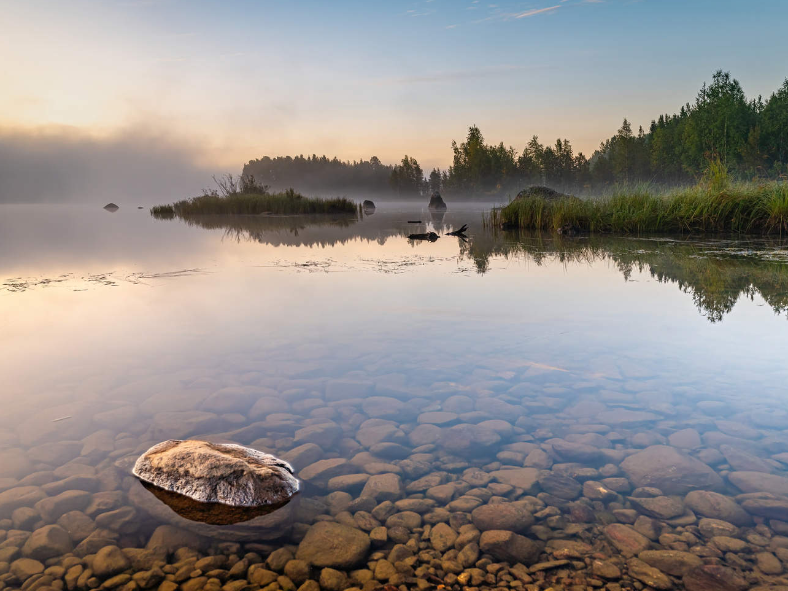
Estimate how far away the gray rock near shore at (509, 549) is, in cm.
210.9
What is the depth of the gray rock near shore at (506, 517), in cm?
228.3
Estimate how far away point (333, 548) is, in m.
2.15
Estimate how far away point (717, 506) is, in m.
2.33
